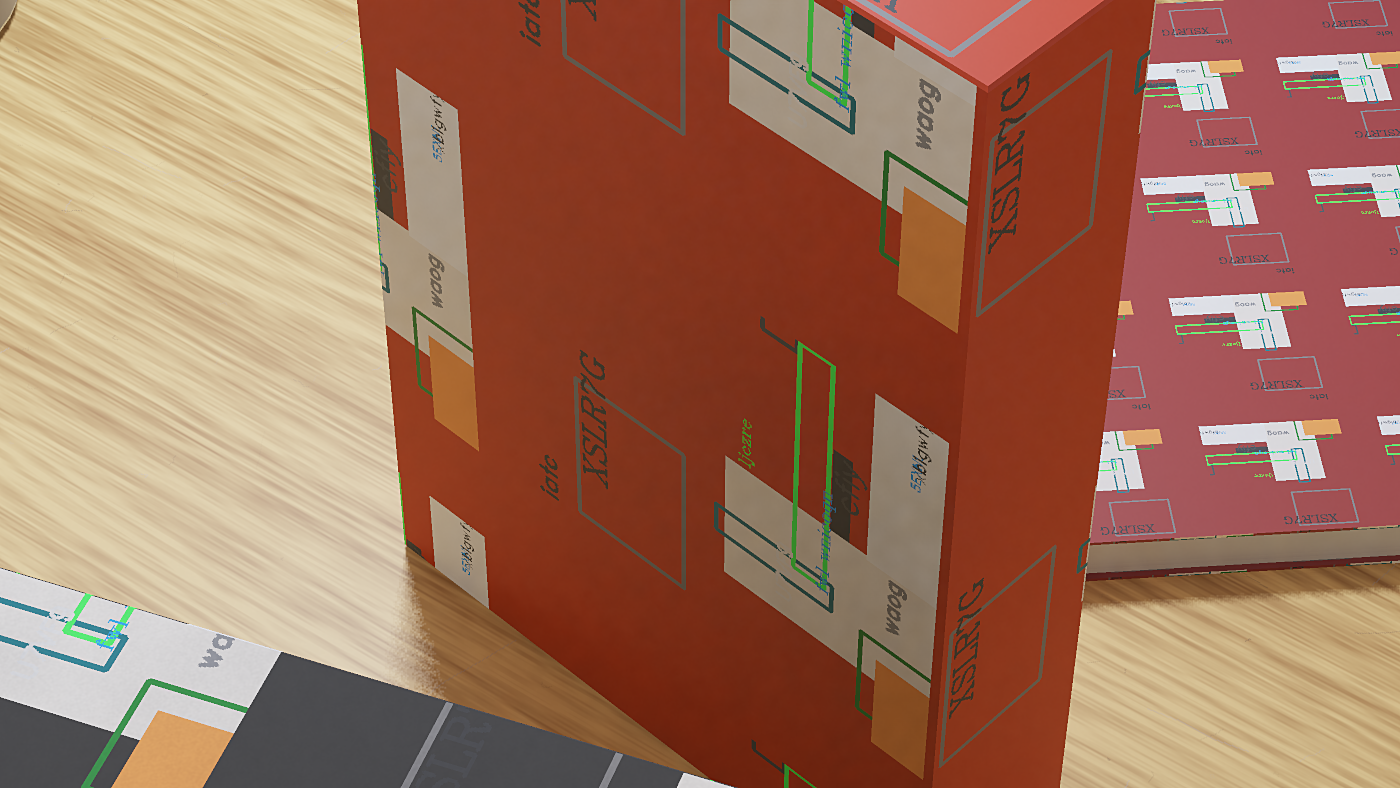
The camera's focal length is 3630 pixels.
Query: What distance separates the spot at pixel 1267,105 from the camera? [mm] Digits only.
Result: 1096
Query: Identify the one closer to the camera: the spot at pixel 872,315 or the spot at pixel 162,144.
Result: spot at pixel 872,315
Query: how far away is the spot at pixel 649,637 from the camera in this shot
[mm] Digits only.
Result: 922
